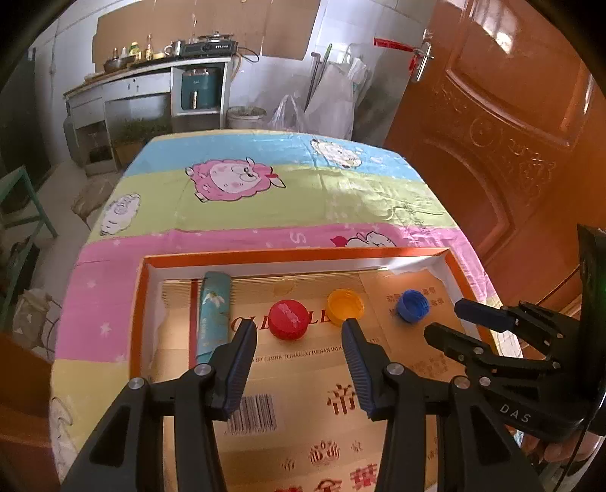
If the upturned orange plastic cap @ (345, 307) and the teal paper-wrapped tube swapped places, which way would the upturned orange plastic cap @ (345, 307) have to move across the image, right or left? Answer: left
Seen from the camera, which direction should I sweep my arm to get from the upturned orange plastic cap @ (345, 307) over to the teal paper-wrapped tube: right or left? Answer: left
